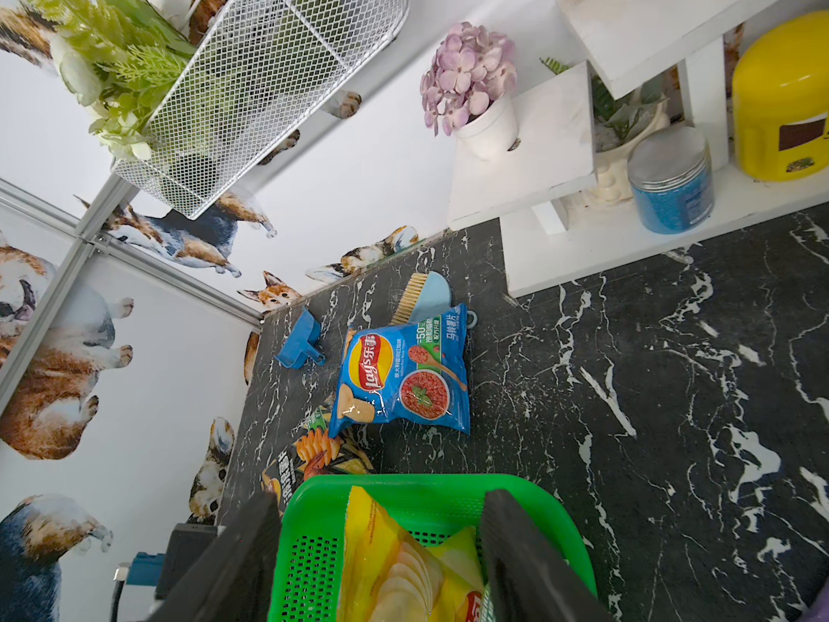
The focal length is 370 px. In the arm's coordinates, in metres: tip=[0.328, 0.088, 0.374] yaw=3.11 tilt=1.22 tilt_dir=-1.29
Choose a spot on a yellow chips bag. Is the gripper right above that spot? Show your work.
Yellow chips bag: at (395, 568)
Spot straight below the gripper: (653, 570)
Offset right in the image ≈ -0.144 m
Offset up in the image ≈ -0.002 m
Image right, in the arm's axes = (cos(yaw), sin(yaw)) = (cos(3.11), sin(3.11)) = (-1.000, 0.032)
Image up, in the arm's axes = (-sin(yaw), cos(yaw)) = (-0.032, -1.000)
Move = offset right * image right + offset up * image up = -0.144 * (-1.000, 0.032) + (-0.002) * (-0.032, -1.000) = (0.144, -0.003) m
Target = tip + move = (0.328, 0.088) + (0.144, -0.003) = (0.472, 0.085) m
Length of the move = sqrt(0.144^2 + (-0.003)^2) = 0.144 m
Lined up (within 0.02 m)? 0.144 >= 0.02, so no
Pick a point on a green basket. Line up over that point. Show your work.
Green basket: at (416, 487)
Spot straight below the gripper: (653, 570)
Offset right in the image ≈ -0.177 m
Offset up in the image ≈ 0.068 m
Image right, in the arm's axes = (cos(yaw), sin(yaw)) = (cos(3.11), sin(3.11)) = (-1.000, 0.032)
Image up, in the arm's axes = (-sin(yaw), cos(yaw)) = (-0.032, -1.000)
Move = offset right * image right + offset up * image up = -0.177 * (-1.000, 0.032) + 0.068 * (-0.032, -1.000) = (0.175, -0.074) m
Target = tip + move = (0.328, 0.088) + (0.175, -0.074) = (0.503, 0.014) m
Length of the move = sqrt(0.175^2 + (-0.074)^2) = 0.190 m
Lined up before moving (within 0.02 m)? 0.190 >= 0.02, so no
